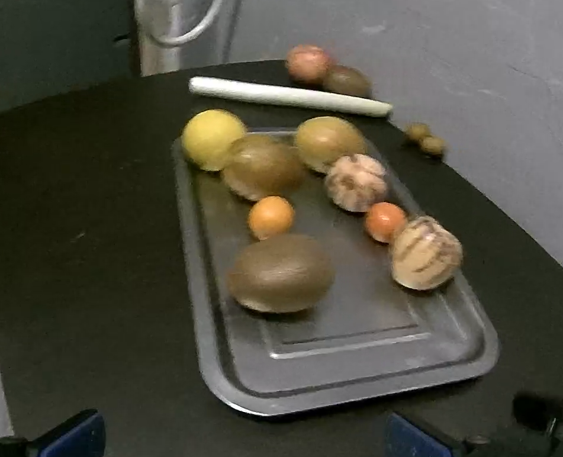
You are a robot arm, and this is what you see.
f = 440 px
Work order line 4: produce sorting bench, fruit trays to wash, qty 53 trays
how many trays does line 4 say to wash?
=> 53 trays
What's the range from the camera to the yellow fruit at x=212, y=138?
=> roughly 0.383 meters
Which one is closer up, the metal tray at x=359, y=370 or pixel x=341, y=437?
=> pixel x=341, y=437
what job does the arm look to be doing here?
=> Picking or sorting fruit
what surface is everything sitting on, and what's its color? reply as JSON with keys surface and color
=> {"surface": "table", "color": "black"}
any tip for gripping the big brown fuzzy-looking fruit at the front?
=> Grip gently around the middle, don't squeeze
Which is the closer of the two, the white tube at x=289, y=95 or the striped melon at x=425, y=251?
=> the striped melon
